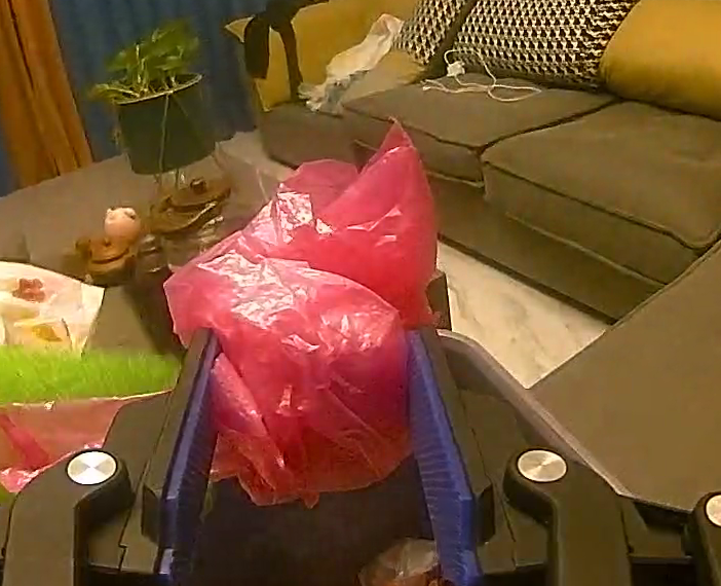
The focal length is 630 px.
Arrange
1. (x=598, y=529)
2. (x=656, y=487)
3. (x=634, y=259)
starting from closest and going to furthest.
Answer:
(x=598, y=529)
(x=656, y=487)
(x=634, y=259)

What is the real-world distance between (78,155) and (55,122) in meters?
0.202

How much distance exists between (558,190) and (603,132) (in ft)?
0.827

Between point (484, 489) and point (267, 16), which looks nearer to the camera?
point (484, 489)

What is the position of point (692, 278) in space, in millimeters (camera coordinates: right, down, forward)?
(468, -6, 810)

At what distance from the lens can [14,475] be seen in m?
0.125

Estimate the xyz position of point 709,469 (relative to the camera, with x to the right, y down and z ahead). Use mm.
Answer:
(339, 183, 539)

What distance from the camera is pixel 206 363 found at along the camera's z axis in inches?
4.15

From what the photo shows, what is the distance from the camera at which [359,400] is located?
0.115 m

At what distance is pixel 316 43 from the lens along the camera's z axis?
97.30 inches

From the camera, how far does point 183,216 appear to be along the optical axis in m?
0.792

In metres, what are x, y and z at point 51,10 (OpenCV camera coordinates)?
(-1.450, -1.287, 2.511)

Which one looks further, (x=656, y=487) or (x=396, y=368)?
(x=656, y=487)

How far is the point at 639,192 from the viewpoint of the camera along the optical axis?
1125 millimetres

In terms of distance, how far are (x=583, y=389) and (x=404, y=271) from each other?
619 mm

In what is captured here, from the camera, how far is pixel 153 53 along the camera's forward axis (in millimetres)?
1160

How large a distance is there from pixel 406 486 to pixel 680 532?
305 mm

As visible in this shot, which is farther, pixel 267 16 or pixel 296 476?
pixel 267 16

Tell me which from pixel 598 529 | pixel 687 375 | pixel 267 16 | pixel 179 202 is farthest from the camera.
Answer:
pixel 267 16

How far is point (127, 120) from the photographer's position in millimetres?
1106

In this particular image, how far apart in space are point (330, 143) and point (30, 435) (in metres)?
2.065

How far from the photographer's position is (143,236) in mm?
1106

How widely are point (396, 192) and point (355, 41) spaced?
8.587 ft
